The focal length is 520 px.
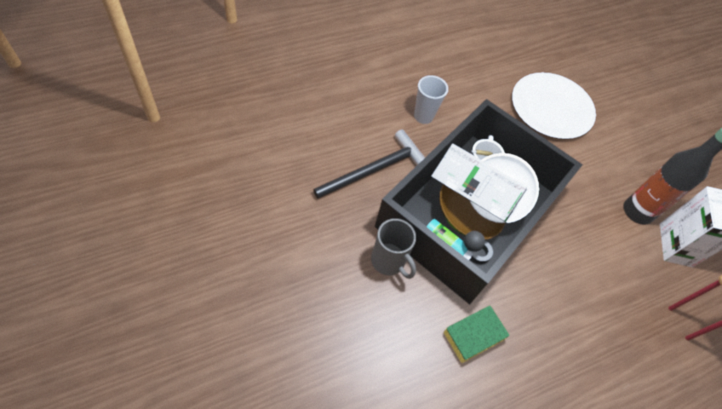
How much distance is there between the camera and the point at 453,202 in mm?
1165

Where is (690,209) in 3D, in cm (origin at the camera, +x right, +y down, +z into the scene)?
(71.1, 1.0, 111.9)

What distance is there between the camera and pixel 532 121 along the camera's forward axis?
132.8cm

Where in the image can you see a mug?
(394, 240)

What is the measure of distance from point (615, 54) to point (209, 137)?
1164mm

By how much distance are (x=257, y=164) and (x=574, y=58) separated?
3.125 feet

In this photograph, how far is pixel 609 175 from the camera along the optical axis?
127.9 centimetres

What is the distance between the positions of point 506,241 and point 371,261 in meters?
0.308

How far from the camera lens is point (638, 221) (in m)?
1.209

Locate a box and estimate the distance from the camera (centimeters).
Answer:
(479,182), 107.2 centimeters

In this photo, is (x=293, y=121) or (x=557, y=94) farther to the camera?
(x=557, y=94)

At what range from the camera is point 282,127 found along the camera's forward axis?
1247mm

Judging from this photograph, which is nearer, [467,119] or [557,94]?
[467,119]

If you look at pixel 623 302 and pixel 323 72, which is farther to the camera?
pixel 323 72

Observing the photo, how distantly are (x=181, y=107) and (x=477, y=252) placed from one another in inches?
30.36

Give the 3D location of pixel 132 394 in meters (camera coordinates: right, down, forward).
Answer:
(-0.404, 0.335, 0.917)

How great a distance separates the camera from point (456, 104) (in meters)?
1.344

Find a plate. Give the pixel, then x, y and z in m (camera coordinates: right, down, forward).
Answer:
(553, 105), at (0.511, -0.263, 1.373)

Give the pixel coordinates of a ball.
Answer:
(474, 241)

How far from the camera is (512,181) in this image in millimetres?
1050

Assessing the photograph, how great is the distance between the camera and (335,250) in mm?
1099
